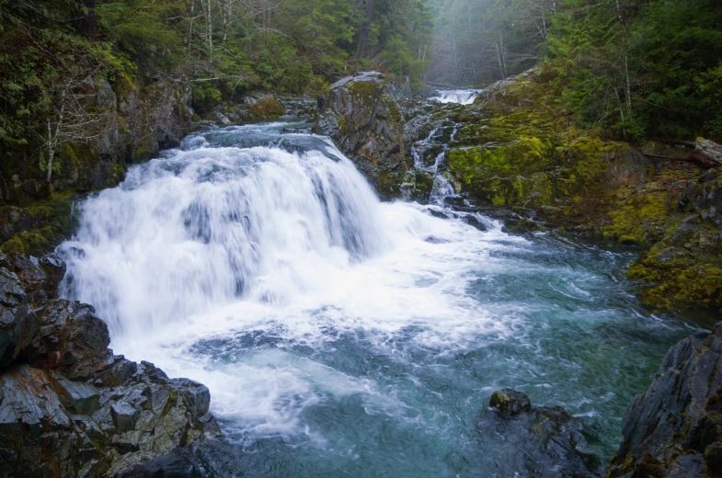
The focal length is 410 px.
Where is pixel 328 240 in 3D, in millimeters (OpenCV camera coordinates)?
(-941, 40, 11891)

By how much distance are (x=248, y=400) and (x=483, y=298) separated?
567cm

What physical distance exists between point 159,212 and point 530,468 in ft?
30.3

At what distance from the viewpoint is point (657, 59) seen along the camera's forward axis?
13312mm

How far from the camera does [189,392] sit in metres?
5.41

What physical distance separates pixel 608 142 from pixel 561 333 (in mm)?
9603

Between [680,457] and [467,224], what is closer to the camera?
[680,457]

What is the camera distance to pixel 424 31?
3947cm

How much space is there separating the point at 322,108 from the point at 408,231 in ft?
19.7

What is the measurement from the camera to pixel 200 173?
11.2m

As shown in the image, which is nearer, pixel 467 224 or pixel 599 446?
pixel 599 446

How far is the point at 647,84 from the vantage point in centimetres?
1348

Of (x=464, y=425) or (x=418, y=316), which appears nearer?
(x=464, y=425)

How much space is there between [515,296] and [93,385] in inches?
323

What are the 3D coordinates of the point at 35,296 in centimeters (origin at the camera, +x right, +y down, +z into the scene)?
(-424, 75, 530)

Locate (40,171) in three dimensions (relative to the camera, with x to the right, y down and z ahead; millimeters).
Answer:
(-6809, -1438, 8656)

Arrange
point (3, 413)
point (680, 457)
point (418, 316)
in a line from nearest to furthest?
1. point (680, 457)
2. point (3, 413)
3. point (418, 316)

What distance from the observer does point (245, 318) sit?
27.6ft

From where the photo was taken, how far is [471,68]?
46031 millimetres

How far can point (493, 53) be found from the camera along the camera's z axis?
40.7 m

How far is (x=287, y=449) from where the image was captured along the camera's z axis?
5160 millimetres

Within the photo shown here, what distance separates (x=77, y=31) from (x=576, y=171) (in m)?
15.5

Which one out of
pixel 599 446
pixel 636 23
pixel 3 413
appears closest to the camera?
pixel 3 413
